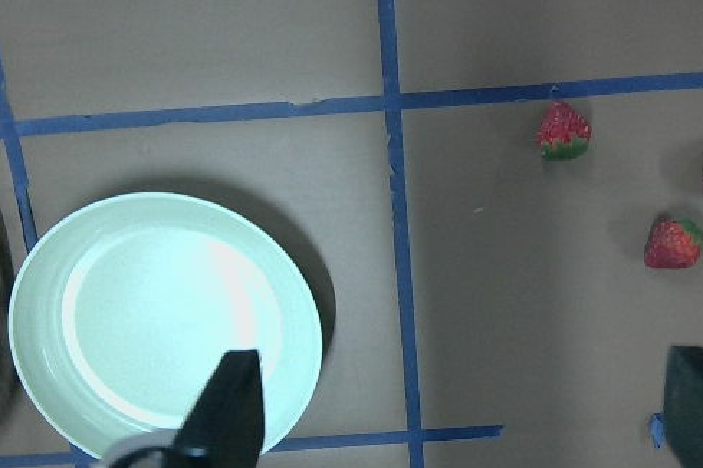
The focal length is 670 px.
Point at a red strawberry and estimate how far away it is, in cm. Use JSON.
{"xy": [564, 134], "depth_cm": 38.9}
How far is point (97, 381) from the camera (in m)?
0.45
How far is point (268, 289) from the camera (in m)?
0.43
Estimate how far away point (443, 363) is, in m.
0.46
